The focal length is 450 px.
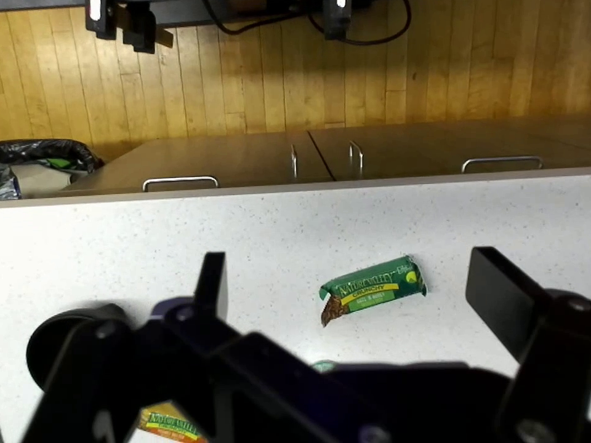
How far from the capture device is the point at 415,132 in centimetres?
108.7

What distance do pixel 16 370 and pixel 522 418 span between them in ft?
2.064

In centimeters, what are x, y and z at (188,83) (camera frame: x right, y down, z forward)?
(-31.9, -40.9, 132.0)

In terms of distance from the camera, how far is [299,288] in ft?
1.746

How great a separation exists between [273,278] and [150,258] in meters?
0.144

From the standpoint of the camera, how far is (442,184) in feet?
1.682

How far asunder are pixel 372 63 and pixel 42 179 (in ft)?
3.062

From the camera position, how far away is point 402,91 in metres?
1.357

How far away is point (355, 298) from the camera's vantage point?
520mm

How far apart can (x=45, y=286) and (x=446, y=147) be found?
2.219ft

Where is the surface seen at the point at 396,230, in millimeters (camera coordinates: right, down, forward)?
(114, 10, 522)

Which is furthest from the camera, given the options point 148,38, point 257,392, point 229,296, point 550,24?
point 550,24

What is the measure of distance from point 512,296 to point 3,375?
0.622 m

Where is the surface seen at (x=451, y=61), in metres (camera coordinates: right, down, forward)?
(0.446, -0.461, 1.336)

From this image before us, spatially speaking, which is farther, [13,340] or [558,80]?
[558,80]

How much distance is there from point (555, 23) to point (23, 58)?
152.2 cm

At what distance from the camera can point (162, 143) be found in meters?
1.213

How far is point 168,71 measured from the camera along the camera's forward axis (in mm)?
1306

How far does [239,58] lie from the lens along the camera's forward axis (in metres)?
1.305

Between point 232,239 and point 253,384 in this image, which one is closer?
point 253,384

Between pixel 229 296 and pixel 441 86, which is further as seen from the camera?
pixel 441 86

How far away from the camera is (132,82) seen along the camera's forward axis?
1.310 meters

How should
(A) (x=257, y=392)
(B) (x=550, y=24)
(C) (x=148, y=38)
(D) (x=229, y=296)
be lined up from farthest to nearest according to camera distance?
(B) (x=550, y=24) > (D) (x=229, y=296) > (C) (x=148, y=38) > (A) (x=257, y=392)
